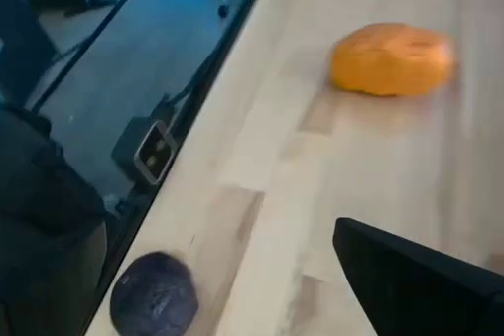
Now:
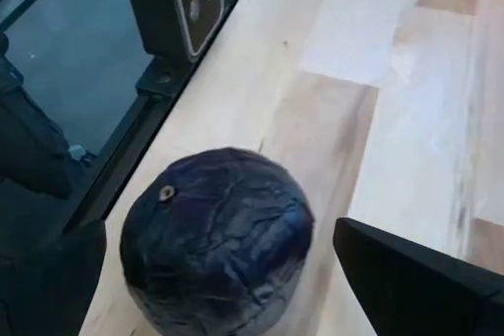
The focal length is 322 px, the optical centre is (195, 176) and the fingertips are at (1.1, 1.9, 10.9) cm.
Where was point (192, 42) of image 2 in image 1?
[154, 175]
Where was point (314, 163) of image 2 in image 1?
[221, 247]
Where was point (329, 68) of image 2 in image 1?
[238, 181]
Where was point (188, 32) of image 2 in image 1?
[148, 171]
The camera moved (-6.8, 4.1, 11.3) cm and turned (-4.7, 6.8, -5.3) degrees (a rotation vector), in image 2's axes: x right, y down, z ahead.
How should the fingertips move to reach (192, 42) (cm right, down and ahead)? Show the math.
Match in image 1: (154, 175)
Lens distortion: small
With the camera's turn undone = (154, 175) rotated by (4.7, -6.8, 5.3) degrees = (116, 143)
Disparity in y = 143 − 42 = 101 px
Pixels from centre = 143 − 176 = -33 px
Depth = (focal length × move down − pixels from centre × move ahead) / disparity = (322 × 4.1 − (-33) × 11.3) / 101 = (1320.2 − (-372.9)) / 101 = 1693.1 / 101 = 16.8 cm
Right of the camera = (x − centre x) × depth / focal length = (192 − 195) × 16.8 / 322 = -0.2 cm
Down from the camera = (y − centre y) × depth / focal length = (42 − 176) × 16.8 / 322 = -7.0 cm
Offset = (right, down, depth) − fingertips = (-0.2, -7.0, 16.8) − (1.1, 1.9, 10.9) = (-1.3, -8.9, 5.9) cm
Between the fingers? no
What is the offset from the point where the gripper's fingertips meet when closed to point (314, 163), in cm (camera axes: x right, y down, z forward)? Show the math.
Match in image 1: (221, 247)
Lens distortion: small
With the camera's turn undone = (221, 247) rotated by (4.7, -6.8, 5.3) degrees = (177, 220)
Disparity in x = 177 − 314 = -137 px
Pixels from centre = 177 − 195 = -18 px
Depth = (focal length × move right − pixels from centre × move ahead) / disparity = (322 × (-6.8) − (-18) × 11.3) / (-137) = (-2189.6 − (-203.4)) / (-137) = -1986.2 / (-137) = 14.5 cm
Right of the camera = (x − centre x) × depth / focal length = (314 − 195) × 14.5 / 322 = 5.4 cm
Down from the camera = (y − centre y) × depth / focal length = (163 − 176) × 14.5 / 322 = -0.6 cm
Offset = (right, down, depth) − fingertips = (5.4, -0.6, 14.5) − (1.1, 1.9, 10.9) = (4.3, -2.5, 3.6) cm
Between the fingers? no
